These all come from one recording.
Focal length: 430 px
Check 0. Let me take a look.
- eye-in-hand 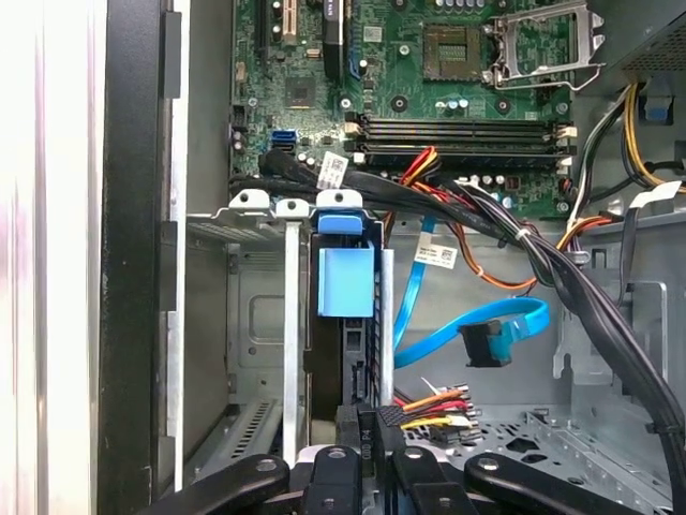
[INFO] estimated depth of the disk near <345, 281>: 16 centimetres
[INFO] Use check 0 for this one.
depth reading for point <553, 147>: 29 centimetres
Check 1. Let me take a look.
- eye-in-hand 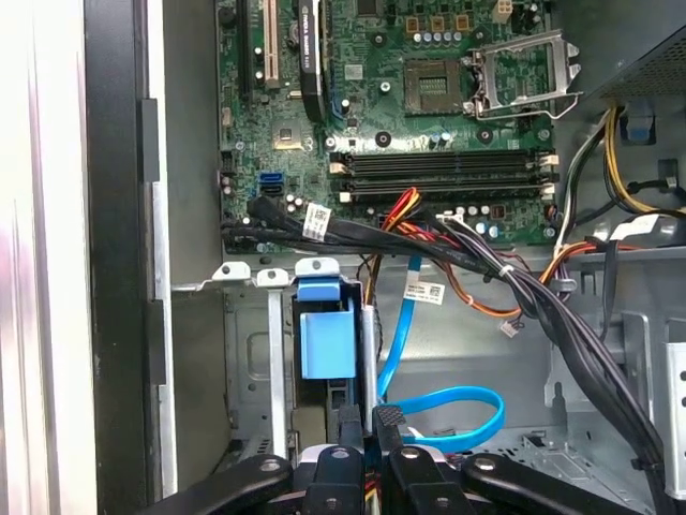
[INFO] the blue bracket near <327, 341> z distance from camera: 17 centimetres
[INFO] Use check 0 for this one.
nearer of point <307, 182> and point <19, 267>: point <307, 182>
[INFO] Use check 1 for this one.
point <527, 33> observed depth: 31 centimetres
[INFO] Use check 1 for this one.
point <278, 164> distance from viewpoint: 31 centimetres
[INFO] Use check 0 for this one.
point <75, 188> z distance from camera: 32 centimetres
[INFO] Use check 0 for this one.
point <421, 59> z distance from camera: 31 centimetres
